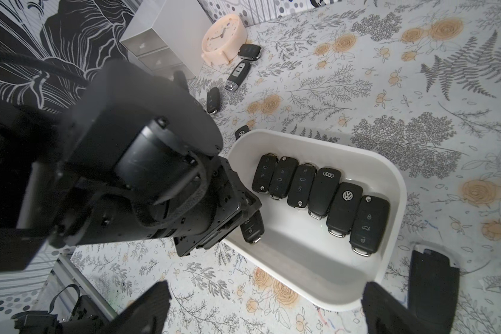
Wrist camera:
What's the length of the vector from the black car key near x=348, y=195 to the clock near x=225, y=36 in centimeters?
Roughly 50.5 cm.
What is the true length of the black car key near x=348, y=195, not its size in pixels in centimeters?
Roughly 6.8 cm.
